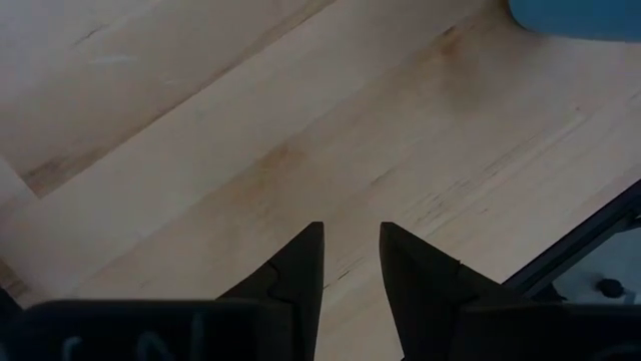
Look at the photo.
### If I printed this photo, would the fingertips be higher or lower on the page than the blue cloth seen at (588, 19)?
Lower.

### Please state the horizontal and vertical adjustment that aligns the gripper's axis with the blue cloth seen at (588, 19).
Right 0.108 metres, up 0.075 metres.

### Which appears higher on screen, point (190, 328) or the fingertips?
The fingertips.

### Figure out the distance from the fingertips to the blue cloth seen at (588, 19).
Roughly 0.147 metres.

